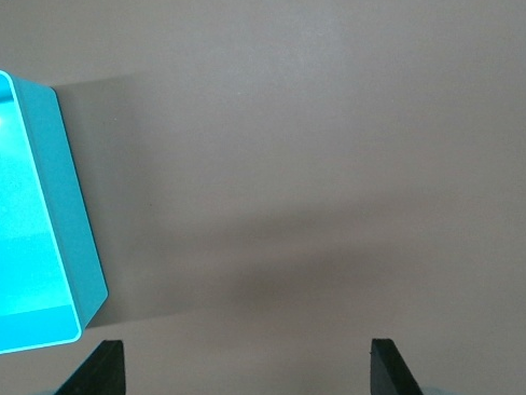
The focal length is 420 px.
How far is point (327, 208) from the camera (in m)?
0.56
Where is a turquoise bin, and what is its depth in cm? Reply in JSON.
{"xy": [17, 284], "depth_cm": 59.2}
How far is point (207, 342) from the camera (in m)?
0.60
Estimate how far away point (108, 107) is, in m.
0.55
